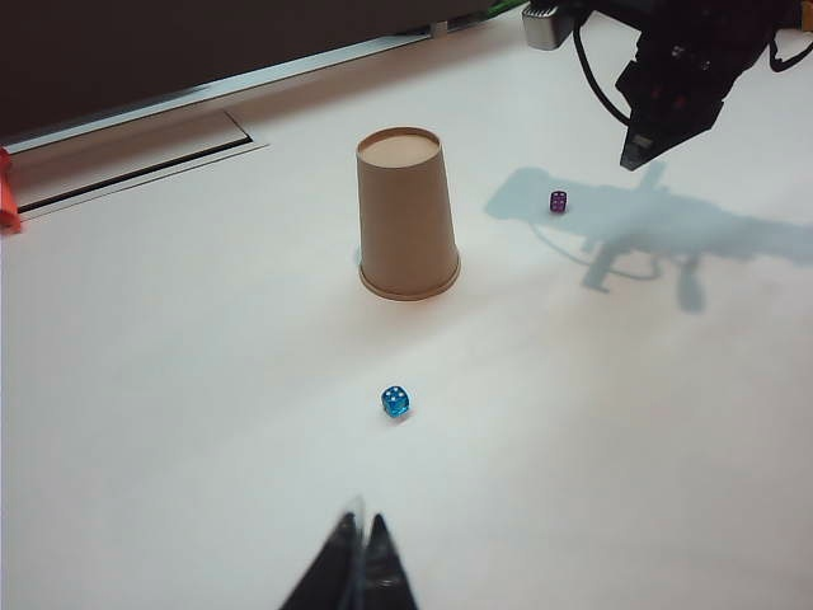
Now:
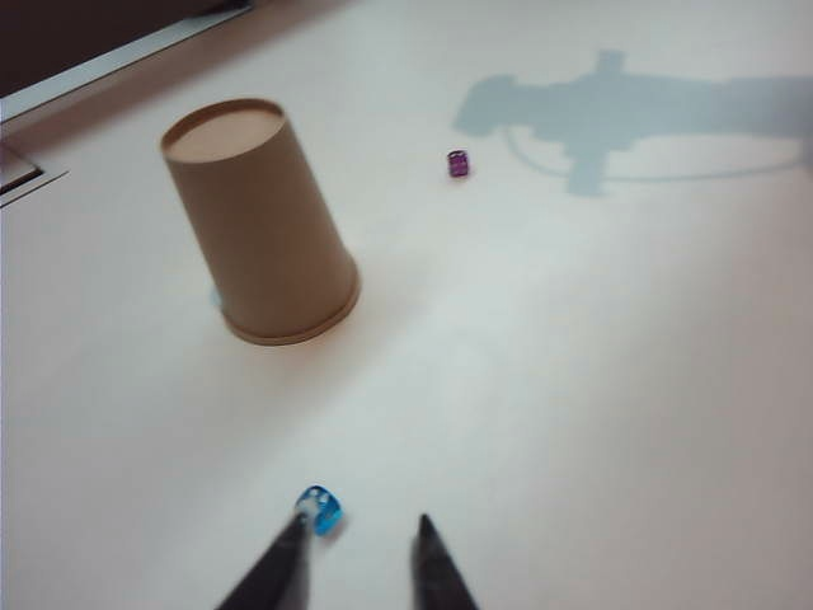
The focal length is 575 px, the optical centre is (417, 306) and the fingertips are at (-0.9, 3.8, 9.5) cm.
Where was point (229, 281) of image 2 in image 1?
[371, 249]
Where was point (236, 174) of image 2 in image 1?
[400, 179]
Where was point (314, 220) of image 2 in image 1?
[440, 222]
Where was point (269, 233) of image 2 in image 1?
[409, 222]
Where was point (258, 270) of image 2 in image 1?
[394, 244]
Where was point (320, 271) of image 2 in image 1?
[434, 255]
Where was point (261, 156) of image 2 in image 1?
[418, 171]
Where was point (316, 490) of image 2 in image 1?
[397, 389]
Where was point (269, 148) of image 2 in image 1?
[424, 166]
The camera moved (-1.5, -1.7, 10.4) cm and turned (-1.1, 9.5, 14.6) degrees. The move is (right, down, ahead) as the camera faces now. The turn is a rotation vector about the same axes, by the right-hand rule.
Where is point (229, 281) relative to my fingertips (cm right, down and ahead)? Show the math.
Match in image 1: (371, 249)
Lens distortion: small
With the camera's turn undone = (371, 249) rotated by (1.1, -9.5, -14.6) degrees = (259, 262)
Parallax in x = 259 − 229 = 30 px
Pixels from centre = 259 − 417 = -158 px
Depth = (focal length × move right − pixels from centre × move ahead) / parallax = (575 × (-1.5) − (-158) × 10.4) / 30 = (-862.5 − (-1643.2)) / 30 = 780.7 / 30 = 26.0 cm
Right of the camera = (x − centre x) × depth / focal length = (229 − 417) × 26.0 / 575 = -8.5 cm
Down from the camera = (y − centre y) × depth / focal length = (281 − 306) × 26.0 / 575 = -1.1 cm
From the fingertips = (right, down, depth) − fingertips = (-8.5, -1.1, 26.0) − (-0.9, 3.8, 9.5) = (-7.6, -4.9, 16.5) cm
Between the fingers? no
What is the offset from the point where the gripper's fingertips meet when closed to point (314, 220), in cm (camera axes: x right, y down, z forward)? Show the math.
Match in image 1: (440, 222)
Lens distortion: small
With the camera's turn undone = (440, 222) rotated by (1.1, -9.5, -14.6) degrees = (321, 219)
Parallax in x = 321 − 314 = 7 px, too small to triangulate
Estimated depth ≈ 25.3 cm
Right of the camera = (x − centre x) × depth / focal length = (314 − 417) × 25.3 / 575 = -4.5 cm
Down from the camera = (y − centre y) × depth / focal length = (220 − 306) × 25.3 / 575 = -3.8 cm
From the fingertips = (right, down, depth) − fingertips = (-4.5, -3.8, 25.3) − (-0.9, 3.8, 9.5) = (-3.6, -7.6, 15.8) cm
Between the fingers? no
